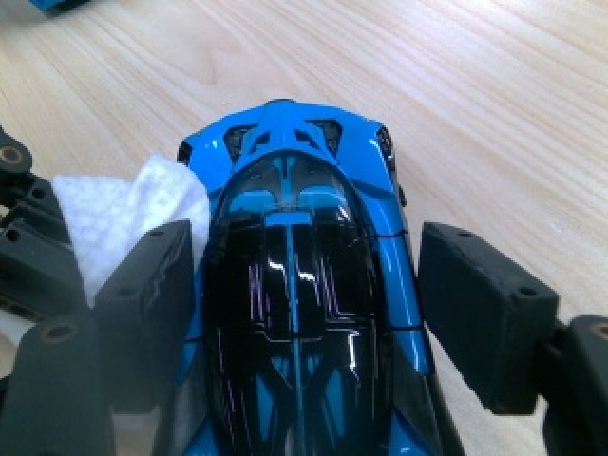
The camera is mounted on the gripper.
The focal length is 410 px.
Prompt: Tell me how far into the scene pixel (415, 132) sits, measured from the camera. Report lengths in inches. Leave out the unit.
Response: 6.4

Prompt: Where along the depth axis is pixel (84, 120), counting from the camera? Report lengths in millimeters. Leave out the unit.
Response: 164

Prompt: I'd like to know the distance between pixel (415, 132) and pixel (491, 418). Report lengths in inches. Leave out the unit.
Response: 4.0

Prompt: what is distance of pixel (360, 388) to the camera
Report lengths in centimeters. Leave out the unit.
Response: 8.6

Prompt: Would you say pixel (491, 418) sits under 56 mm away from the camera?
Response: No.

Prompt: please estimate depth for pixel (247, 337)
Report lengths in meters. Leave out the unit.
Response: 0.089

